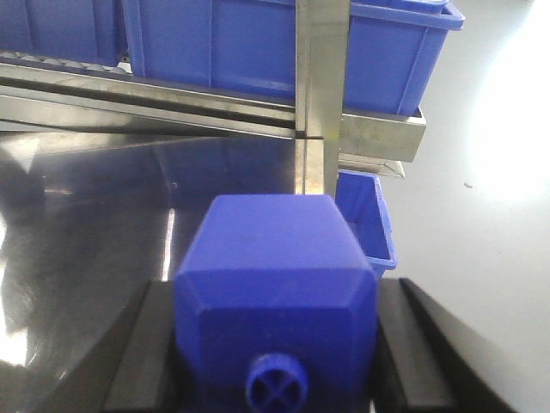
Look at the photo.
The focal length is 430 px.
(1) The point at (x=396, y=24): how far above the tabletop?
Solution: Its height is 141 mm.
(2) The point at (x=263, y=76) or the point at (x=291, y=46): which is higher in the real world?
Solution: The point at (x=291, y=46) is higher.
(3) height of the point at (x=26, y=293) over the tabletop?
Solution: Its height is 0 mm.
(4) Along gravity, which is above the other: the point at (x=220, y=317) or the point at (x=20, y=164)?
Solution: The point at (x=220, y=317) is higher.
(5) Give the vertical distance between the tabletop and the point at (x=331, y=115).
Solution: It's 28 mm up.
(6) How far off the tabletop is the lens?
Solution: It's 304 mm up.
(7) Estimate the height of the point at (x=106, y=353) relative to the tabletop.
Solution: Its height is 231 mm.
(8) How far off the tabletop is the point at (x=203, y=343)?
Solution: Its height is 238 mm.
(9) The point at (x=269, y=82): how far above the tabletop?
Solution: Its height is 52 mm.
